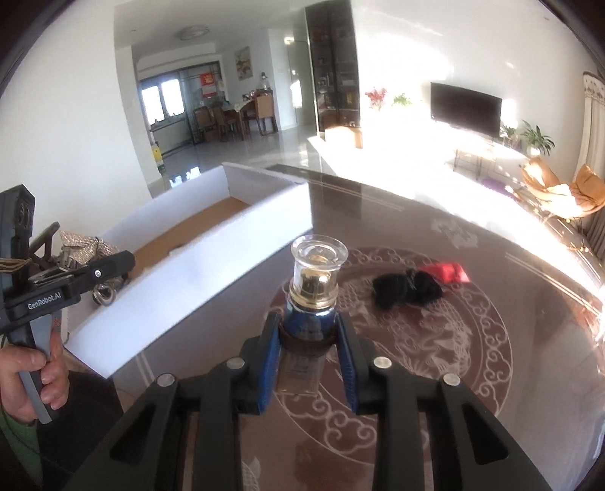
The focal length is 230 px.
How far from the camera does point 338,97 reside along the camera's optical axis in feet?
9.19

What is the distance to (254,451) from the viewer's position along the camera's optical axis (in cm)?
16.7

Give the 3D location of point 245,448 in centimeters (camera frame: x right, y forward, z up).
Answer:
(-6.0, 17.0, -18.9)

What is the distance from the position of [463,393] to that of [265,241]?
13.69 inches

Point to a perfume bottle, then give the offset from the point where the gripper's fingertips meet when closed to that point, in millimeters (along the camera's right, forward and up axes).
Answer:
(313, 286), offset (2, -31, 25)

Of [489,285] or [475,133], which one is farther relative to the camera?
[475,133]

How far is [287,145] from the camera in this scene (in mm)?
3173

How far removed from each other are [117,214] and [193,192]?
5.440 ft

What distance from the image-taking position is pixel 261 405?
0.212 ft

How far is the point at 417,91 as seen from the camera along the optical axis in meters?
2.07

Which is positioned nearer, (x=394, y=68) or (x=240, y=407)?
(x=240, y=407)

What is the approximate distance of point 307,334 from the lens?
0.339ft

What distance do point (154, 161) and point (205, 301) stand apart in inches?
129.30

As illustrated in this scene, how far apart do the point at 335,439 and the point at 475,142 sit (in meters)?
2.84

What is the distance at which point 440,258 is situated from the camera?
0.34 metres

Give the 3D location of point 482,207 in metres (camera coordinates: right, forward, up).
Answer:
(1.519, 1.537, 0.443)

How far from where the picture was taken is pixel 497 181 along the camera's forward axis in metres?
1.76

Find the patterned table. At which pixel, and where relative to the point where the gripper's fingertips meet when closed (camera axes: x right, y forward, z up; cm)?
(434, 358), offset (14.8, 9.3, -7.8)

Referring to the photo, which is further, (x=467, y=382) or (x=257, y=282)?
(x=257, y=282)
